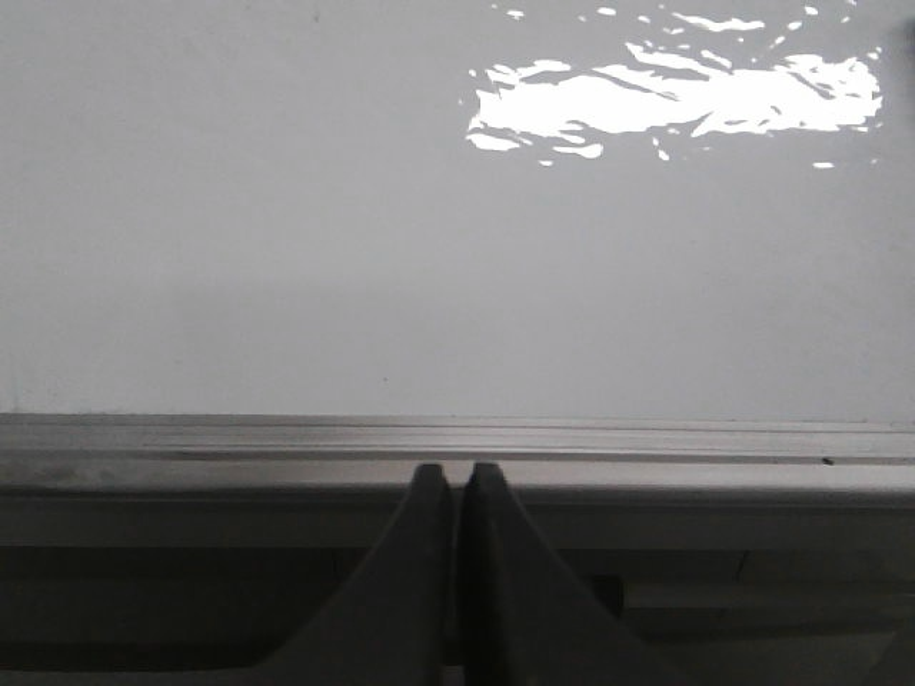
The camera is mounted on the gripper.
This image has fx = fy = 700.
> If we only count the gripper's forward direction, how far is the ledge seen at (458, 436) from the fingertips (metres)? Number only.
0.063
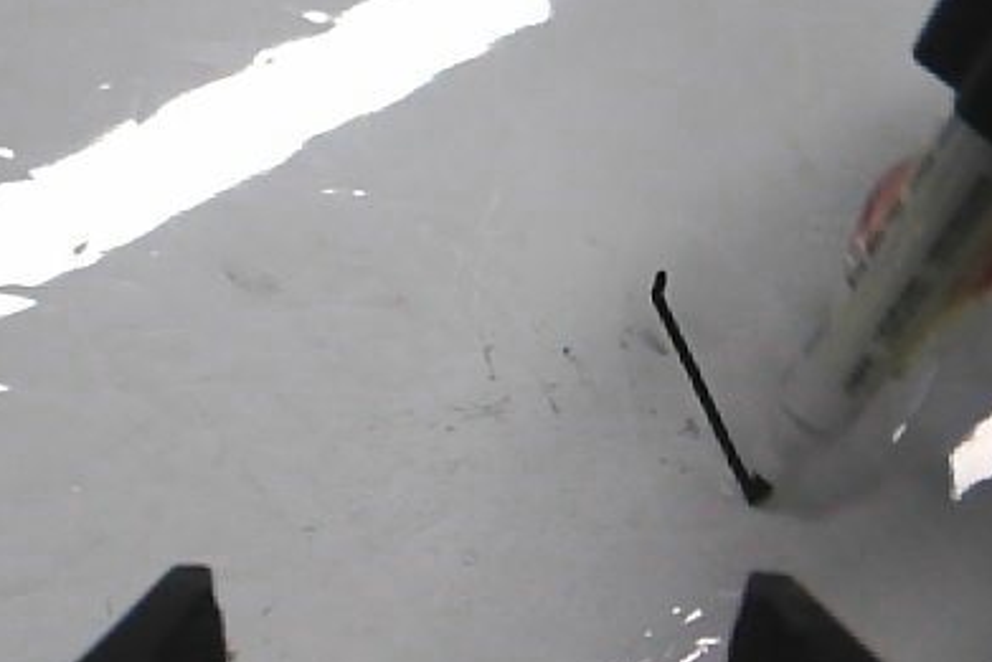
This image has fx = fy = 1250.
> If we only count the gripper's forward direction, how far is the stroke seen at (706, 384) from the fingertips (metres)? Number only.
0.141
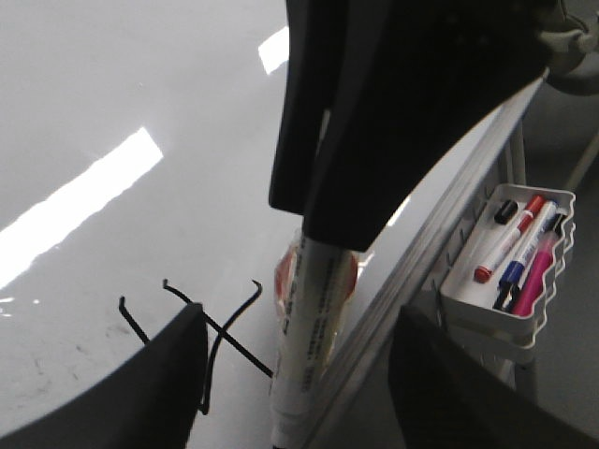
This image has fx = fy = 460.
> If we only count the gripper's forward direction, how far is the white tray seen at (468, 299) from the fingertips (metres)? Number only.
0.304
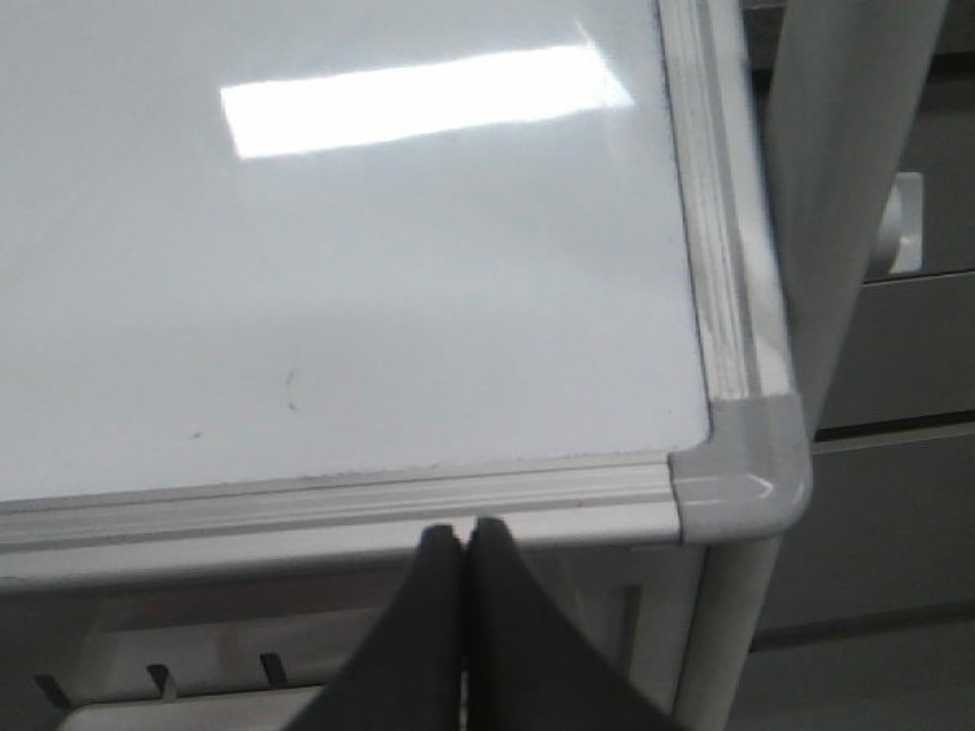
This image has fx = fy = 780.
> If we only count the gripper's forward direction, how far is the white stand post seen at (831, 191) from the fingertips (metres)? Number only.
0.069
